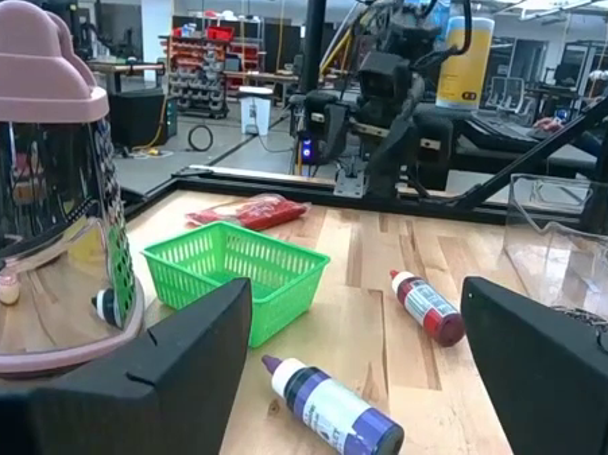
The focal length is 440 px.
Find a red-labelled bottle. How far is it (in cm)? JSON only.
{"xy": [429, 307], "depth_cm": 40.8}
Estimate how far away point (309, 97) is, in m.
0.56
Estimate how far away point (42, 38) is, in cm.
26.2
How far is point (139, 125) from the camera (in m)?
3.97
